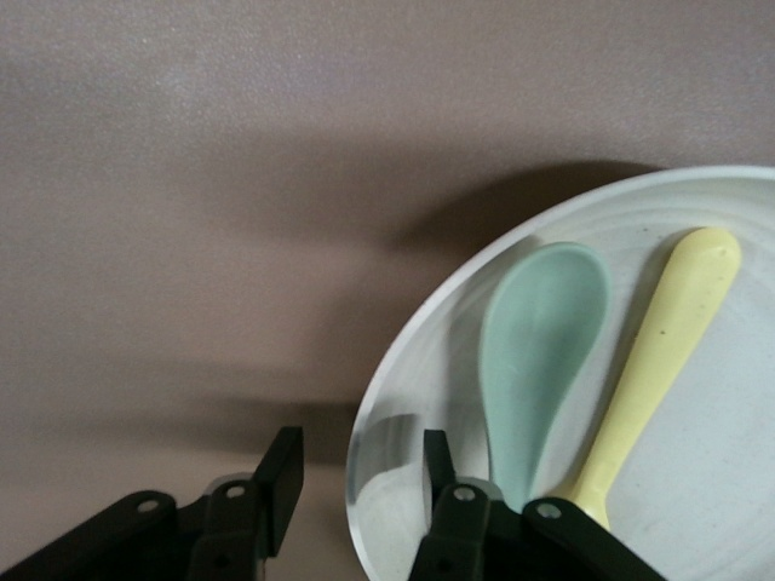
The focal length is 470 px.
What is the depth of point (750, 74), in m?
0.138
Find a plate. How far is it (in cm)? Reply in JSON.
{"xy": [727, 473], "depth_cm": 18.1}
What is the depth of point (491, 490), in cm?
13.0
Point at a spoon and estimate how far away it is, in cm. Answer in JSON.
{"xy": [539, 351], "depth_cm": 14.7}
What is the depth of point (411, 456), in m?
0.165
